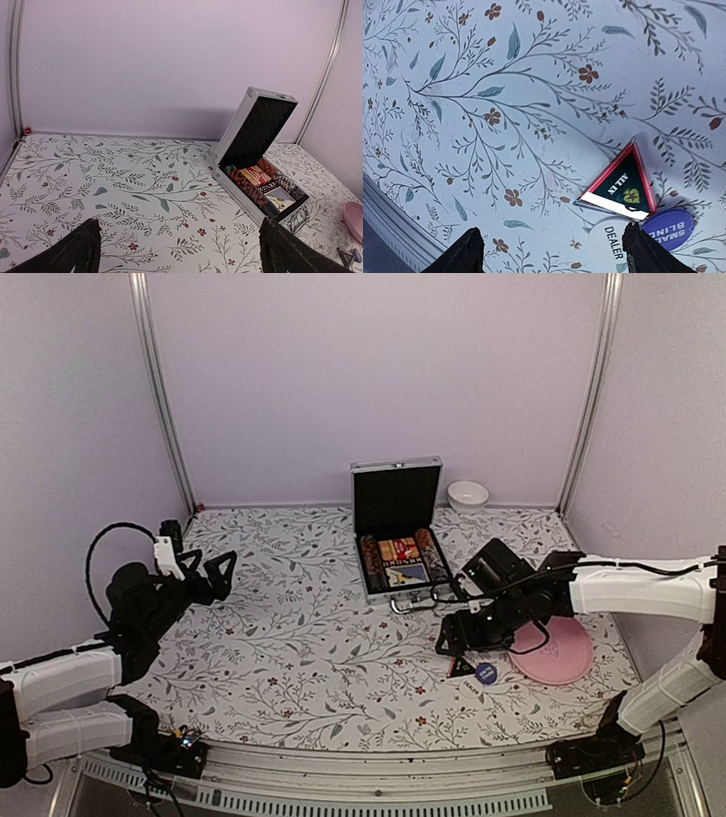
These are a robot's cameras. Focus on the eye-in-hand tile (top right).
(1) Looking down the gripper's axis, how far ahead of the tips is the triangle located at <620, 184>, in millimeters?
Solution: Approx. 57 mm
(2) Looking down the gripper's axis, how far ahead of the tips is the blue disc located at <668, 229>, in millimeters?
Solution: Approx. 28 mm
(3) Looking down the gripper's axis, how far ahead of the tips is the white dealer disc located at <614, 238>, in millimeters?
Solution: Approx. 43 mm
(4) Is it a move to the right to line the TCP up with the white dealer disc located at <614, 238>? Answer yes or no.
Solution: Yes
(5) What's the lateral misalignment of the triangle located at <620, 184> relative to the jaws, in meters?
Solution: Right 0.050 m
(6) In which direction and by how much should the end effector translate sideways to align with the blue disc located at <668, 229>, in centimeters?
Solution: Right 8.7 cm
